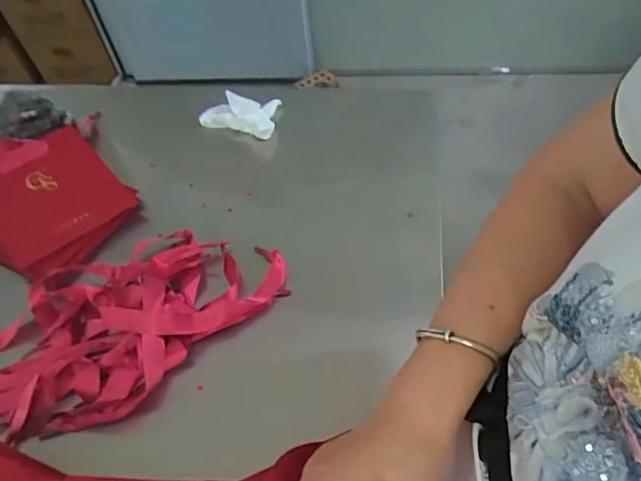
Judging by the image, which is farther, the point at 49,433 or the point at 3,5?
the point at 3,5

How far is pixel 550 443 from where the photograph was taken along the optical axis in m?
0.24

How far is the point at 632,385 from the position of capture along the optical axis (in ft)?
0.60

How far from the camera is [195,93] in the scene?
2370 mm

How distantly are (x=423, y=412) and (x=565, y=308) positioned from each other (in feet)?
0.37

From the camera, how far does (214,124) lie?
68.1cm

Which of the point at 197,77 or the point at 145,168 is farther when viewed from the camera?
the point at 197,77

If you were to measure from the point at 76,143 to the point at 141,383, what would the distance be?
12.71 inches

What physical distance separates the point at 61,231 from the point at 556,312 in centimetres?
51.5

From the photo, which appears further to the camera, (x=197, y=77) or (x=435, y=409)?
(x=197, y=77)

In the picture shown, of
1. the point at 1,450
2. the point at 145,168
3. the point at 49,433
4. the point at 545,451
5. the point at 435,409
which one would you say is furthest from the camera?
the point at 145,168

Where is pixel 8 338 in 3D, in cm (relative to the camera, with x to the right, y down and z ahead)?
(-31.6, 9.9, 49.9)

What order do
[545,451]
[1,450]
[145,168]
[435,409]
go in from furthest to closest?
[145,168]
[1,450]
[435,409]
[545,451]

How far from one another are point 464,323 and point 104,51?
2209 mm

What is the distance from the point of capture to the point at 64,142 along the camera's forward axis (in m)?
0.60

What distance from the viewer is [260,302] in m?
0.49

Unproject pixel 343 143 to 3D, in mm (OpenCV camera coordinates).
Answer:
(30, -127, 649)

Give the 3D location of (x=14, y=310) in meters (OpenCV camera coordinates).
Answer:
(-0.503, 0.116, 0.812)

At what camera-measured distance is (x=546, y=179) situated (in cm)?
33.0

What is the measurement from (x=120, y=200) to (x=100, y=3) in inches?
63.89

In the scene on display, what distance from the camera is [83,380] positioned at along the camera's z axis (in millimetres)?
432

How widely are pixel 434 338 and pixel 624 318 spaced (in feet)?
0.46

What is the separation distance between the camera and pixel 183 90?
92.10 inches
